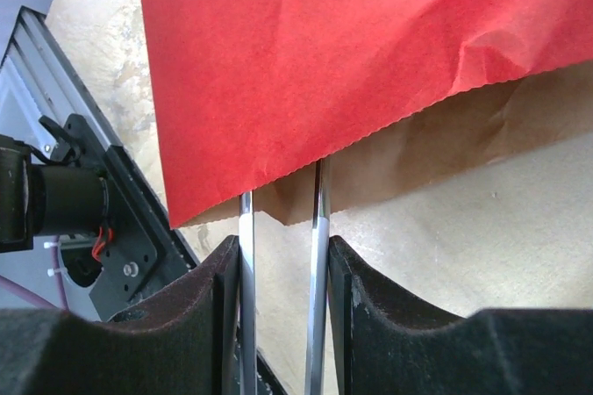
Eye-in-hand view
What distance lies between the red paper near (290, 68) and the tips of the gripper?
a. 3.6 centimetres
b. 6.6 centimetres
b

